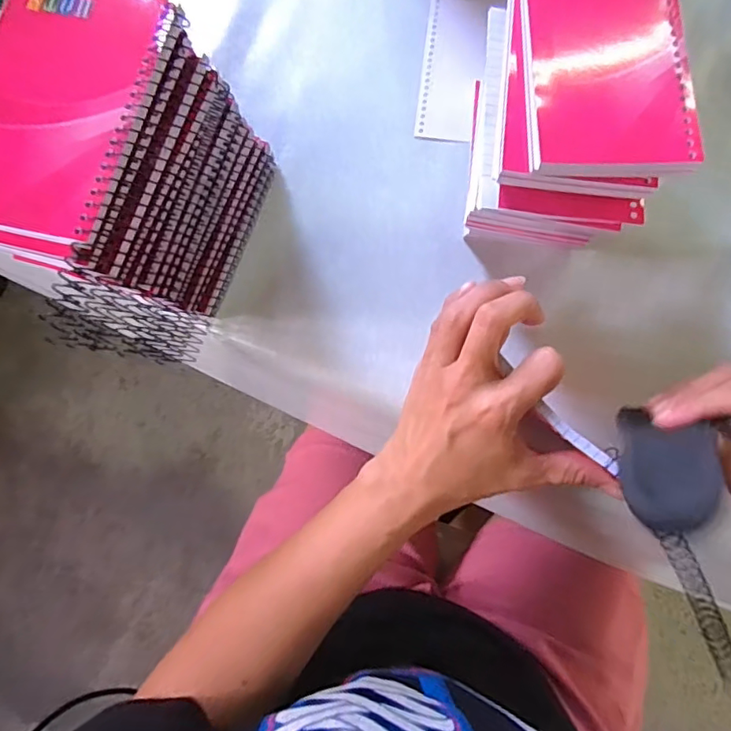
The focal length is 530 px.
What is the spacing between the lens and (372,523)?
305 millimetres

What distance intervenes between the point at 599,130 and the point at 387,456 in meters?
0.210

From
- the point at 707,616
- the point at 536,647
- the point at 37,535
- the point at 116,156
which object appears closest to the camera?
the point at 116,156

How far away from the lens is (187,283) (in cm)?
33.8

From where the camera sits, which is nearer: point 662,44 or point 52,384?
point 662,44

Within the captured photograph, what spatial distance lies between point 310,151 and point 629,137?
0.232m

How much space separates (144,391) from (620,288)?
1.068 m

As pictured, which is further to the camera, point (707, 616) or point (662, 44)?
point (707, 616)

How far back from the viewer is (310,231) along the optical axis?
1.247ft

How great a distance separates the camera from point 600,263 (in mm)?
362

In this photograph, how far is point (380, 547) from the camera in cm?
30.4

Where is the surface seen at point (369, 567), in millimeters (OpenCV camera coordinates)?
(3, 111, 307)

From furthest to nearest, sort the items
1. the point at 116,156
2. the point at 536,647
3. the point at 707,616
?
1. the point at 536,647
2. the point at 707,616
3. the point at 116,156

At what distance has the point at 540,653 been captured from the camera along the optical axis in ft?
1.462

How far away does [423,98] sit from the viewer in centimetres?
39.0

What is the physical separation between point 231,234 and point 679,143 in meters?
0.279

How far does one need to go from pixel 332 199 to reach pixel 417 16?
17.5 centimetres

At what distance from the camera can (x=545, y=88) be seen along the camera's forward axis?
249 mm

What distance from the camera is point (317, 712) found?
265 mm

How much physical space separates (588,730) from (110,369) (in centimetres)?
108.2

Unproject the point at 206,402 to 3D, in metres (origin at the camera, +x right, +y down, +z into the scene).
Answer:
(-0.326, 0.071, 1.133)

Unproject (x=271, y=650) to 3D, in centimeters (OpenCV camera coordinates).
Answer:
(-5.0, 15.2, 30.8)

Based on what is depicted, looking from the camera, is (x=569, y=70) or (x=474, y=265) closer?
(x=569, y=70)
